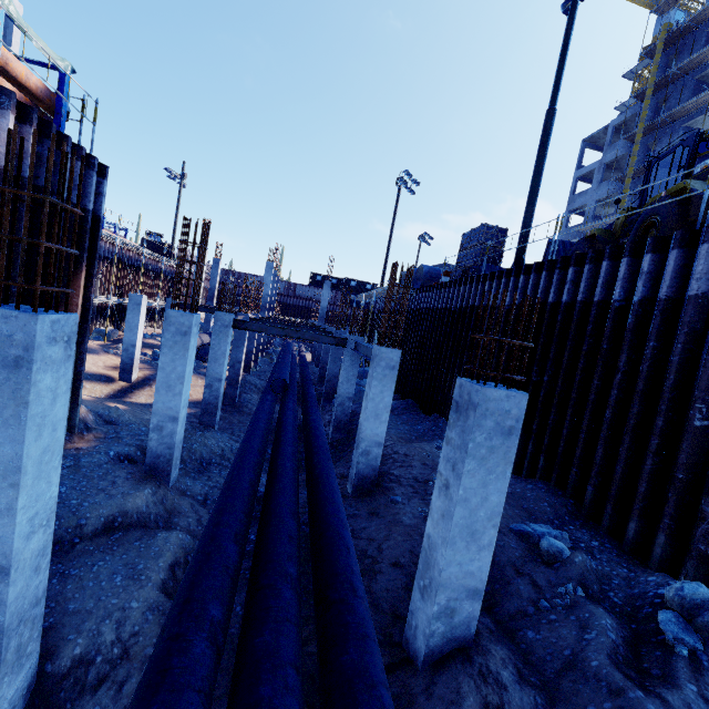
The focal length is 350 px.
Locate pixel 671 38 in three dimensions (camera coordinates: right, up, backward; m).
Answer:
(29.27, 29.16, -32.69)

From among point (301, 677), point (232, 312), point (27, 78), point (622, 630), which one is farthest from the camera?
point (232, 312)

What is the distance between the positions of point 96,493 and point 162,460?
1377mm

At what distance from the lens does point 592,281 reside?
27.6 feet

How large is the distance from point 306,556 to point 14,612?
453cm

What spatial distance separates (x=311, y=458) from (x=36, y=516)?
544 cm

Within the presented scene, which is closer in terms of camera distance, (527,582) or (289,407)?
(527,582)

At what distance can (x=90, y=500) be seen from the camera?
22.8ft

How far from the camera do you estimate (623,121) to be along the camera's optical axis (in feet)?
125

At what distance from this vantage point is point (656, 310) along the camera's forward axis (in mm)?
6691

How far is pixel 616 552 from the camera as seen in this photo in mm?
6410

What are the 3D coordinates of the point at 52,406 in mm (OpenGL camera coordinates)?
(-3069, -524, -3604)

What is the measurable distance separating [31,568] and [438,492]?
4.56m

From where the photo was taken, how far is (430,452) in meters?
11.3

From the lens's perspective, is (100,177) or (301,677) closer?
(301,677)

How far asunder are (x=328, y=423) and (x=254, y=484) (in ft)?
30.8

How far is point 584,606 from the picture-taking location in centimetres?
479

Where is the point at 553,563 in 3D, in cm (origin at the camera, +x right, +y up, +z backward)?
(320, -336, -570)

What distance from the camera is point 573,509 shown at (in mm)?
7590

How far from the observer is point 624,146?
3703 centimetres

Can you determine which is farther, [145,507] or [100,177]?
[100,177]

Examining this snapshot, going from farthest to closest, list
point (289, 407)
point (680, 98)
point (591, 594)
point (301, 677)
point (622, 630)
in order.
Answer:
point (680, 98) > point (289, 407) > point (591, 594) > point (622, 630) > point (301, 677)

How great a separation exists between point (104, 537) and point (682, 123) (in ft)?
158
